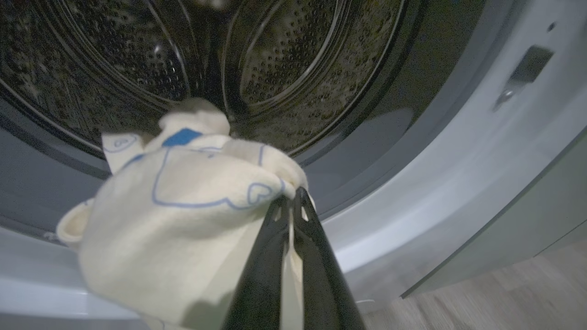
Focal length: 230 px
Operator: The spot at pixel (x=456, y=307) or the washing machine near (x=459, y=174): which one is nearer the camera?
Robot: The washing machine near (x=459, y=174) is closer to the camera.
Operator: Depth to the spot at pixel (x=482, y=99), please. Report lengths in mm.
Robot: Its depth is about 138 mm.
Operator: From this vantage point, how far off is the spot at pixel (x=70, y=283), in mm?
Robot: It's about 181 mm away.
